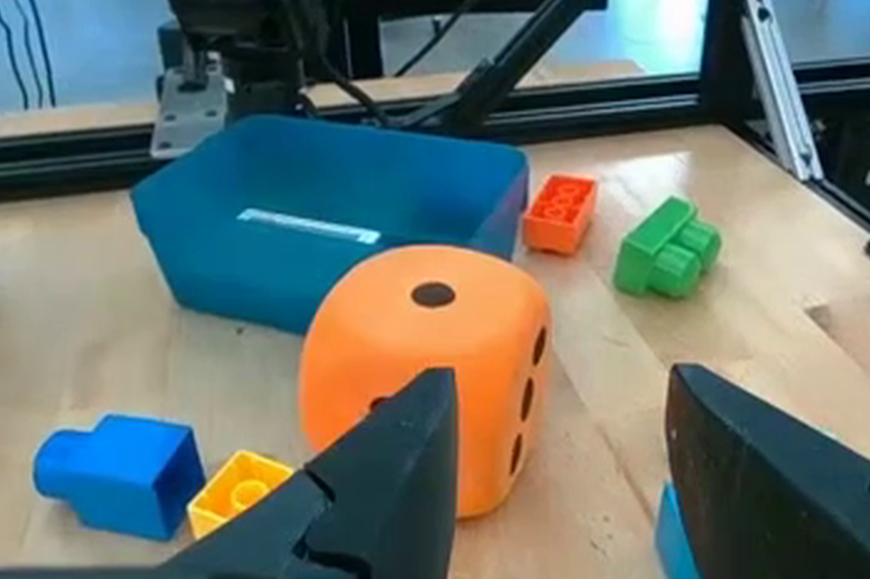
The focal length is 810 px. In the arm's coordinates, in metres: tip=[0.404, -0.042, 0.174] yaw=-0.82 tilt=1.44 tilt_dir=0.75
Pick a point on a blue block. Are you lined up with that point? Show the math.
Blue block: at (123, 468)
Going straight down, the gripper lands: below the image
Error right in the image ≈ -0.144 m
Error up in the image ≈ 0.134 m
Image right, in the arm's axes = (cos(yaw), sin(yaw)) = (cos(-0.82), sin(-0.82)) = (0.682, -0.731)
Image up, in the arm's axes = (-sin(yaw), cos(yaw)) = (0.731, 0.682)
Move = error right × image right + error up × image up = -0.144 × (0.682, -0.731) + 0.134 × (0.731, 0.682) = (0.000, 0.197) m
Goal = tip + move = (0.404, -0.042) + (0.000, 0.197) = (0.404, 0.155) m
Distance to move = √(0.000² + 0.197²) = 0.197 m
Lined up (within 0.02 m)? 0.197 ≥ 0.02, so no
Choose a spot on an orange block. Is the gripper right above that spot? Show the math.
Orange block: at (555, 227)
Going straight down, the gripper lands: below the image
Error right in the image ≈ 0.031 m
Error up in the image ≈ 0.341 m
Image right, in the arm's axes = (cos(yaw), sin(yaw)) = (cos(-0.82), sin(-0.82)) = (0.682, -0.731)
Image up, in the arm's axes = (-sin(yaw), cos(yaw)) = (0.731, 0.682)
Move = error right × image right + error up × image up = 0.031 × (0.682, -0.731) + 0.341 × (0.731, 0.682) = (0.270, 0.210) m
Goal = tip + move = (0.404, -0.042) + (0.270, 0.210) = (0.674, 0.168) m
Distance to move = √(0.270² + 0.210²) = 0.342 m
Lined up (within 0.02 m)? 0.342 ≥ 0.02, so no
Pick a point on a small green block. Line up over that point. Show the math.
Small green block: at (669, 247)
Going straight down, the gripper lands: below the image
Error right in the image ≈ 0.089 m
Error up in the image ≈ 0.301 m
Image right, in the arm's axes = (cos(yaw), sin(yaw)) = (cos(-0.82), sin(-0.82)) = (0.682, -0.731)
Image up, in the arm's axes = (-sin(yaw), cos(yaw)) = (0.731, 0.682)
Move = error right × image right + error up × image up = 0.089 × (0.682, -0.731) + 0.301 × (0.731, 0.682) = (0.281, 0.140) m
Goal = tip + move = (0.404, -0.042) + (0.281, 0.140) = (0.685, 0.098) m
Distance to move = √(0.281² + 0.140²) = 0.314 m
Lined up before the move (within 0.02 m)? 0.314 ≥ 0.02, so no
